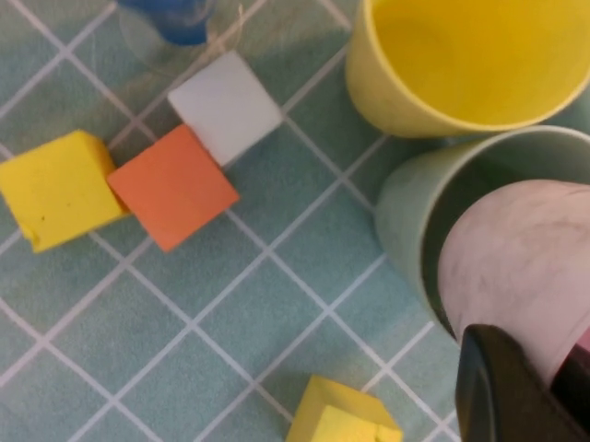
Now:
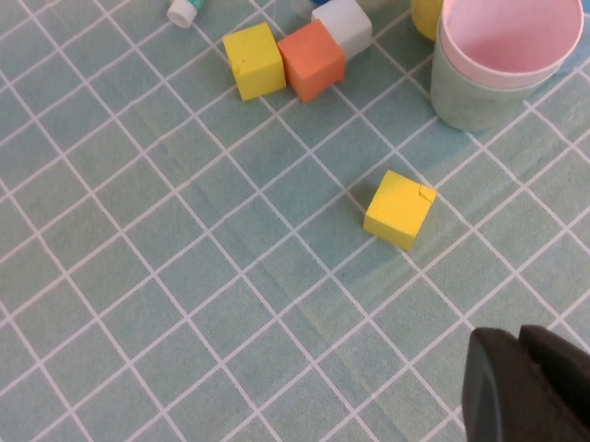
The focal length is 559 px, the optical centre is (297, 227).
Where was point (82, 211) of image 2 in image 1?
out of view
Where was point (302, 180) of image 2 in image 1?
[184, 373]
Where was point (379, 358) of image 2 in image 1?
out of view
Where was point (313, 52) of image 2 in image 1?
[181, 197]
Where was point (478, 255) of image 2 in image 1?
out of view
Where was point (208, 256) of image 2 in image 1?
out of view
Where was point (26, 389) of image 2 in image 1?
out of view
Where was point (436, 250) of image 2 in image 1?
out of view
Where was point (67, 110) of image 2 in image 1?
out of view
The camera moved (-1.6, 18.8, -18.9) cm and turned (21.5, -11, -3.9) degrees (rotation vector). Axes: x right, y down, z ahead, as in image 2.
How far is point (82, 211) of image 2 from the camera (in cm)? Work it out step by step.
Same point in image 1: out of view, so can't triangulate
Depth by eye ~ 41.0 cm
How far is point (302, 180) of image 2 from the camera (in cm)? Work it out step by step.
Same point in image 1: (184, 373)
Lens distortion: small
Corrected for the turn = (184, 373) rotated by (-21.5, 11, 3.9) degrees = (264, 622)
Disparity in y = 622 - 180 = 442 px
Pixels from centre = 622 - 227 = 395 px
Depth = (focal length * move down - pixels from centre * move ahead) / disparity = (559 * 18.8 - 395 * (-18.9)) / 442 = (10509.2 - (-7465.5)) / 442 = 17974.7 / 442 = 40.7 cm
